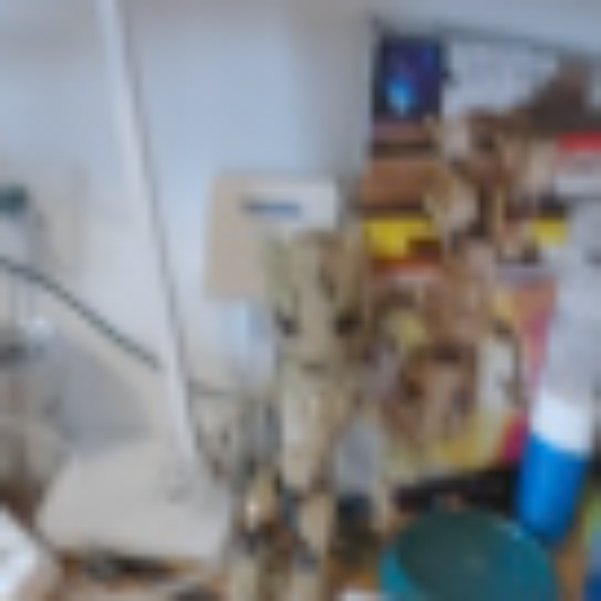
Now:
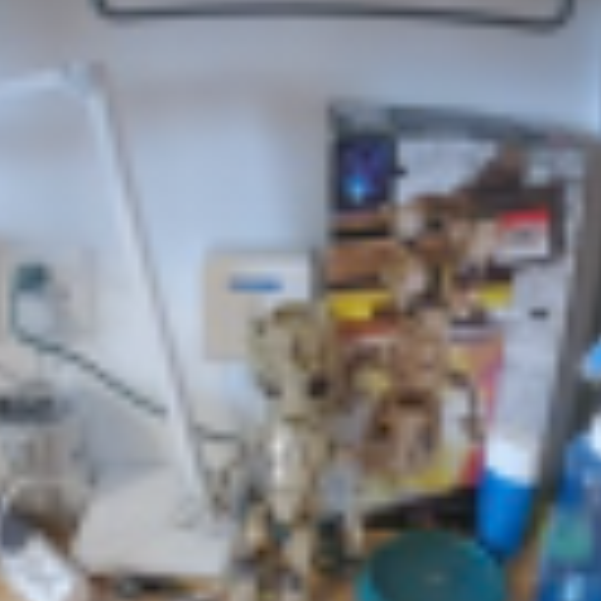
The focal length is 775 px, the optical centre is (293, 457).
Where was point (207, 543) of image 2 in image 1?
[200, 518]
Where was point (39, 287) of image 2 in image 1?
[17, 210]
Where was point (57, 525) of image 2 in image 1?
[20, 495]
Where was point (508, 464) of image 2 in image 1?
[559, 428]
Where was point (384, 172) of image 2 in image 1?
[433, 78]
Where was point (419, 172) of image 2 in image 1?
[471, 83]
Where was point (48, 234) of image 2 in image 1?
[33, 154]
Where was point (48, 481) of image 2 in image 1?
[12, 425]
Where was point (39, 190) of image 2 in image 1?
[26, 99]
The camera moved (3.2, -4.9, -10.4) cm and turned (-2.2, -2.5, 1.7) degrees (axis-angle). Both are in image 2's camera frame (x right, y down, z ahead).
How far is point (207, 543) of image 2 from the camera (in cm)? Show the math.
Same point in image 1: (200, 518)
Lens distortion: small
Corrected for the turn = (200, 518) rotated by (2.2, 2.5, -1.7) degrees = (236, 490)
Shift in y = 490 - 543 = -53 px
Pixels from centre = 490 - 457 = 33 px
Depth = (focal length * move down - pixels from centre * move ahead) / shift = (775 * (-4.9) - 33 * (-10.4)) / (-53) = (-3797.5 - (-343.2)) / (-53) = -3454.3 / (-53) = 65.2 cm
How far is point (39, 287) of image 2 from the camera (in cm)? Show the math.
Same point in image 1: (17, 210)
Lens distortion: too large to triangulate
Estimated depth ~ 63.7 cm
